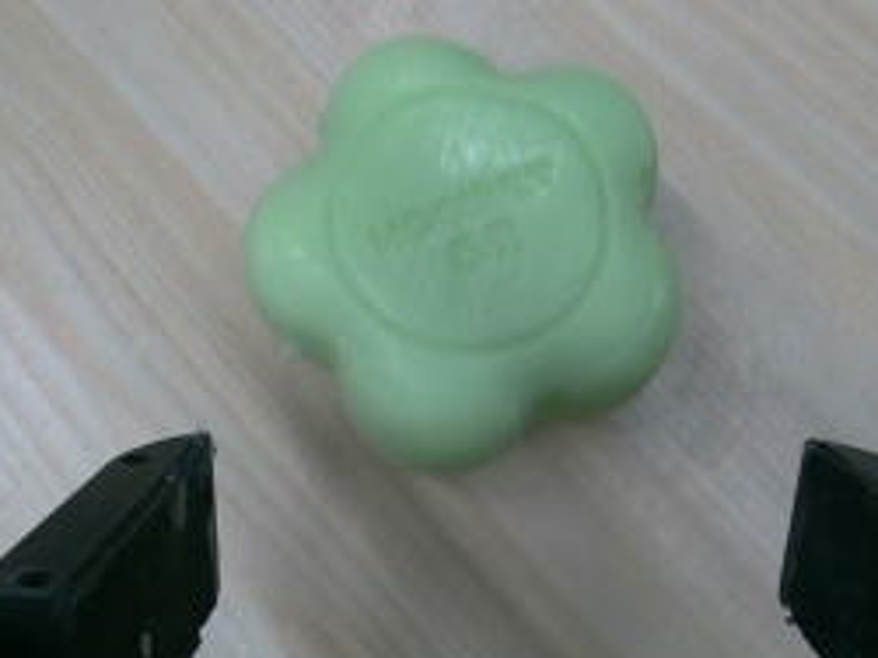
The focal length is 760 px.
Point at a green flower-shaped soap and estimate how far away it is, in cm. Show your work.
Location: (459, 271)
Edge pixels: (274, 322), (653, 158)
Size in the image = √((653 - 274)² + (322 - 158)²) = 413 px
True size ≈ 6.0 cm
Distance from the camera = focal length × true size / size in the image = 760 × 6.0 / 413 = 11.0 cm
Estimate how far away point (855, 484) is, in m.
0.082
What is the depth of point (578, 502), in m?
0.135
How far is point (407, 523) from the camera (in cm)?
13.5
